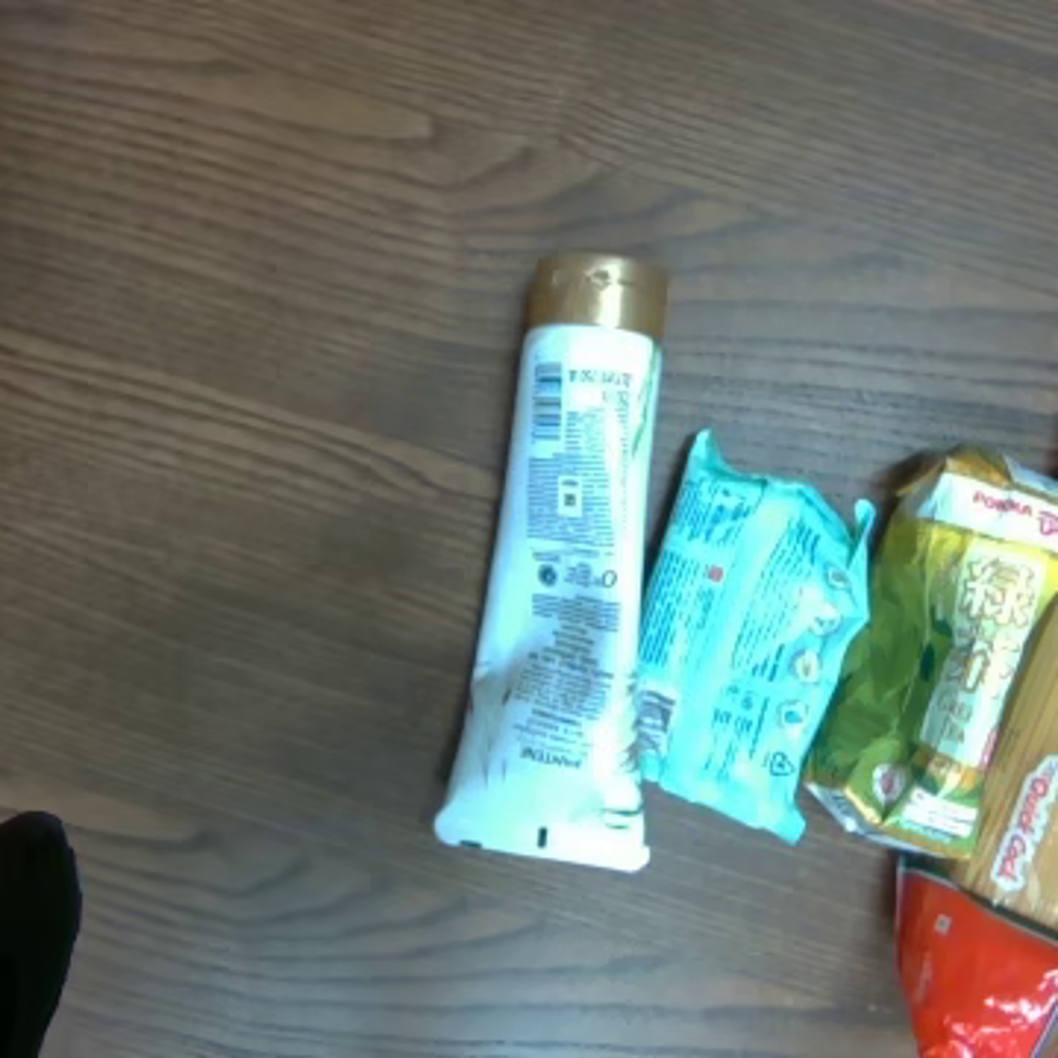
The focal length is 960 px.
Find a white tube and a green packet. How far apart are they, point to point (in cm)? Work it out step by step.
White tube: at (542, 792), depth ≈ 33.1 cm
Green packet: at (756, 601), depth ≈ 34.1 cm
Gap in the image plane ≈ 10.0 cm
Depth gap = 34.1 − 33.1 = 1.0 cm
Straight-line distance = √(gap in the image plane² + depth gap²) = √(10.0² + 1.0²) = 10.0 cm
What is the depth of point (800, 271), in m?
0.37
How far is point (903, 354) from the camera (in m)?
0.37
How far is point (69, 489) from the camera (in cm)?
36.4
